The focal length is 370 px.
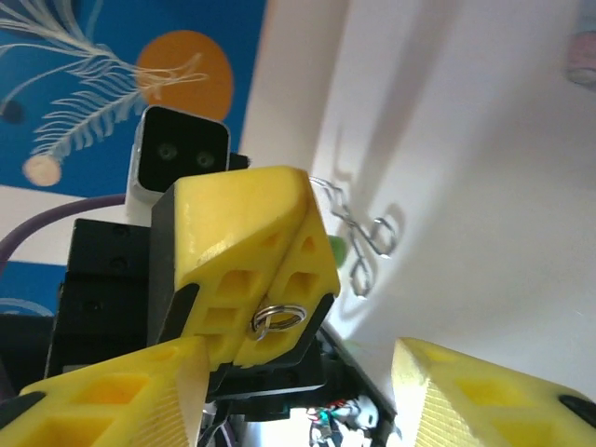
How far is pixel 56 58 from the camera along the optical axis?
0.563 meters

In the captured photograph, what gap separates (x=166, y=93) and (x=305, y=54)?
262 mm

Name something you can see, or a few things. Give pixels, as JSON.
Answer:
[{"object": "small silver key ring", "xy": [277, 318]}]

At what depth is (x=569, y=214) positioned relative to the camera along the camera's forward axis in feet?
0.766

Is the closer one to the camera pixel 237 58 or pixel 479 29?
pixel 479 29

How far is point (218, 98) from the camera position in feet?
2.121

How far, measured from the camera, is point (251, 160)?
27.24 inches

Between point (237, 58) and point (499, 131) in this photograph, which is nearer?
point (499, 131)

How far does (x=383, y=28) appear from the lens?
50.2 cm

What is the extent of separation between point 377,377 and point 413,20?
0.418 meters

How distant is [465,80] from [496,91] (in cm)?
4.4

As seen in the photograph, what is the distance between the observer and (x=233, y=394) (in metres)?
0.130

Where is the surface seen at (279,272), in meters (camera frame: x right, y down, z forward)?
(-0.004, 0.013, 0.097)

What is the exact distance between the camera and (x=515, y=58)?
11.43 inches

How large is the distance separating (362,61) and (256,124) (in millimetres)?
225

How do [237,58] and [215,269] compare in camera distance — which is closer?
[215,269]

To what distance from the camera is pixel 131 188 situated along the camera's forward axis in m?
0.164

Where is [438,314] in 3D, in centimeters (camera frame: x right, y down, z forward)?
(13.0, 8.4, 32.9)
